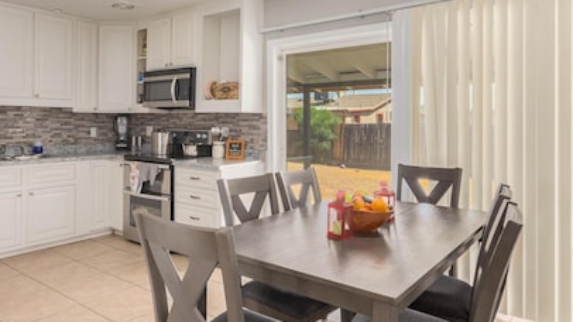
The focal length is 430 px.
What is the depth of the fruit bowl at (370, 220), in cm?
188.9
